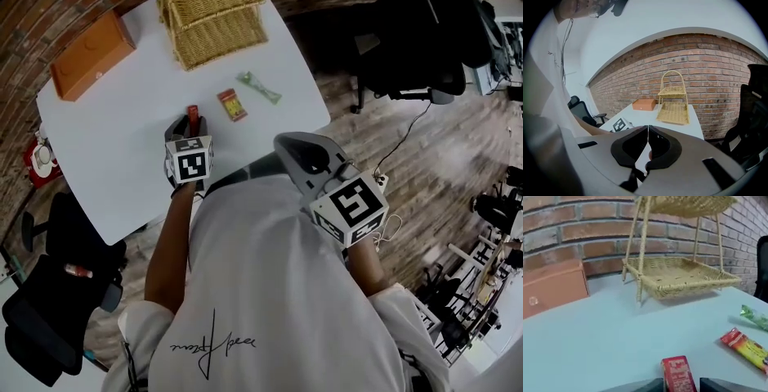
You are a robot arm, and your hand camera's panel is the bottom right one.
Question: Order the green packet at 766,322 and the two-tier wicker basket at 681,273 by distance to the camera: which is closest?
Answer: green packet

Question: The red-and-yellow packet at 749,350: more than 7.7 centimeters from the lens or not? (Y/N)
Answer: Y

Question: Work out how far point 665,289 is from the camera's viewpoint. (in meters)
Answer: 0.171

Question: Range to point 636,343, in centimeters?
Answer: 14.7

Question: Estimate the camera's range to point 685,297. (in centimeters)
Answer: 26.0

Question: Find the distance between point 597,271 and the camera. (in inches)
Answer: 16.7

